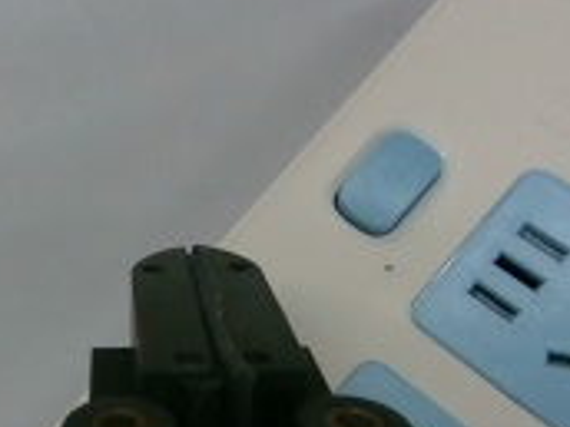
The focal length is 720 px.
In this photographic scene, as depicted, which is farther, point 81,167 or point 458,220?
point 81,167

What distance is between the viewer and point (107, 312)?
0.152 metres

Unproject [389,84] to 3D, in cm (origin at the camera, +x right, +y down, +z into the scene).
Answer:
(1.8, -2.3, 13.7)

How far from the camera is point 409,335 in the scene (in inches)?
4.72

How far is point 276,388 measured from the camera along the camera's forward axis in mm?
76

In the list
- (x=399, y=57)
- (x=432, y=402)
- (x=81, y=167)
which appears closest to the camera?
(x=432, y=402)

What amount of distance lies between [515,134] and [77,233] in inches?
3.56

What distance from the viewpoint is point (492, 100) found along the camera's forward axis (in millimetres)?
135

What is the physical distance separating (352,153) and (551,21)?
0.043 metres

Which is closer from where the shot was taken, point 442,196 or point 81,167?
point 442,196

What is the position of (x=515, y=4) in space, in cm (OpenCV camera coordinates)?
(4.0, -3.7, 14.2)

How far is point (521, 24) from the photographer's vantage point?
14.1cm

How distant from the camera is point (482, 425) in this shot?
115 millimetres

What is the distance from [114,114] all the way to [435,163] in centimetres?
7.9

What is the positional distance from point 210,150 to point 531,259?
0.241 ft

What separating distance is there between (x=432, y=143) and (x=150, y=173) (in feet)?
0.210

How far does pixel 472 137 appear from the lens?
0.434 feet

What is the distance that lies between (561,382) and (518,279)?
0.017 meters

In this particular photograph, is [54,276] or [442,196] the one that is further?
[54,276]

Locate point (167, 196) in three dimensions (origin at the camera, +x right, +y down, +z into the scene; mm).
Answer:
(-27, -4, 162)

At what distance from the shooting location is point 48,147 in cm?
16.8

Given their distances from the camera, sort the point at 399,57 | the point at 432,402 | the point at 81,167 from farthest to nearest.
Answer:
the point at 81,167
the point at 399,57
the point at 432,402

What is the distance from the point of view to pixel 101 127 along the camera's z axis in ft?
0.555
